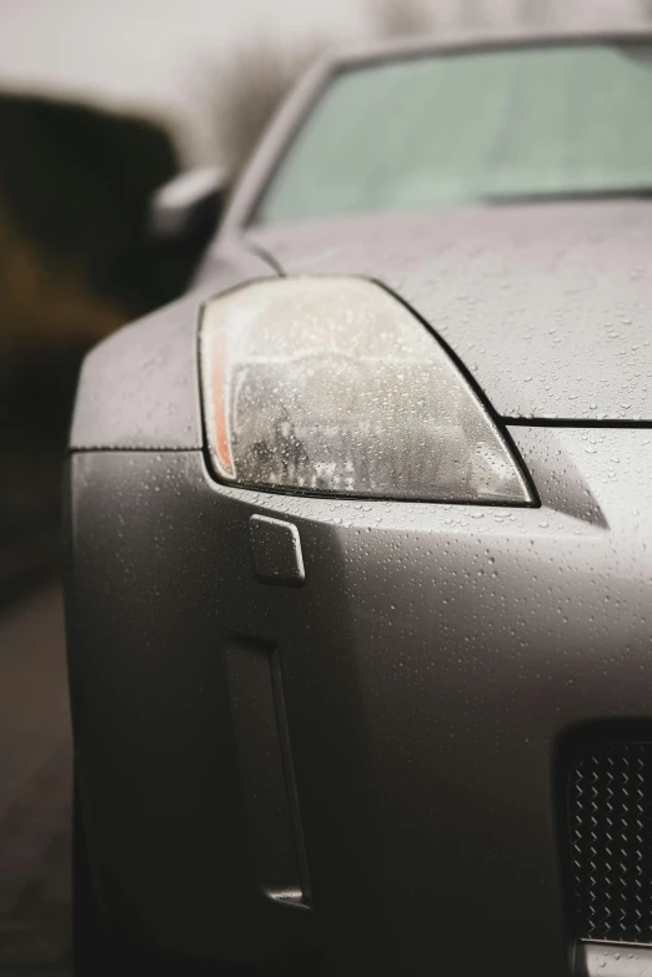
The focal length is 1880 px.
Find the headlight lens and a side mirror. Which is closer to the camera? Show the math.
Headlight lens: pixel (344, 399), depth ≈ 228.2 cm
Side mirror: pixel (187, 209), depth ≈ 335.0 cm
Comparison: 228.2 < 335.0
Closer: headlight lens
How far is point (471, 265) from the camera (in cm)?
246.5
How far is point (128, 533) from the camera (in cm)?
224.2
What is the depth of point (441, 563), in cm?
209.3
